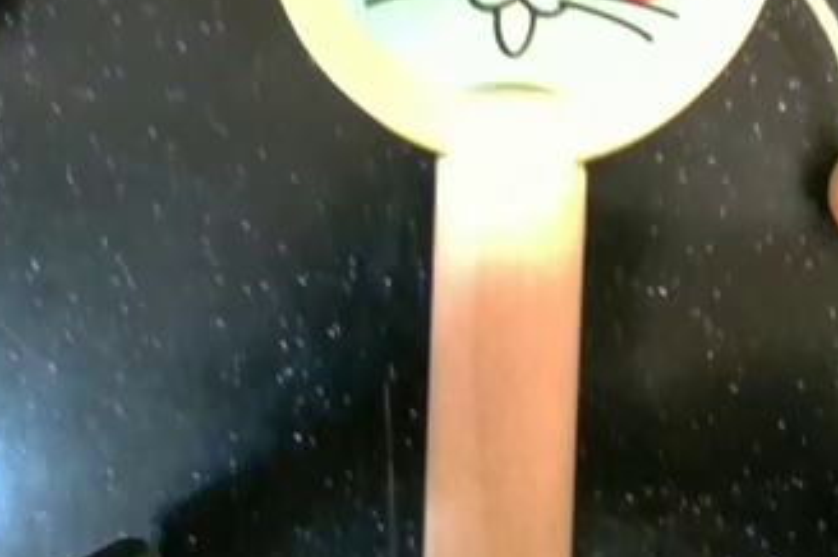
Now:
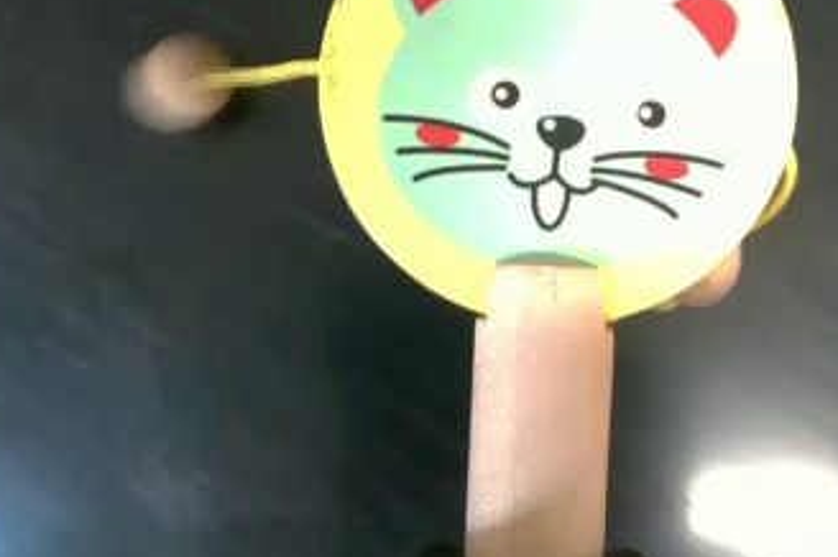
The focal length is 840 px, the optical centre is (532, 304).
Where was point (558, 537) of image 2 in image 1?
moved
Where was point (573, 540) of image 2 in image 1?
moved
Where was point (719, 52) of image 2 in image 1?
moved
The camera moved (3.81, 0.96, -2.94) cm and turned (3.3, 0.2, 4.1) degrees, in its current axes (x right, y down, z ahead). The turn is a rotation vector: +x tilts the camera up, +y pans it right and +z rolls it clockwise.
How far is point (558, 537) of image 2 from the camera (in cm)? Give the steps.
Match in image 1: it moved, so can't triangulate
Estimated depth ≈ 8.5 cm
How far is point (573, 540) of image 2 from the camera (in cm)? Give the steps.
Match in image 1: it moved, so can't triangulate
Estimated depth ≈ 8.5 cm
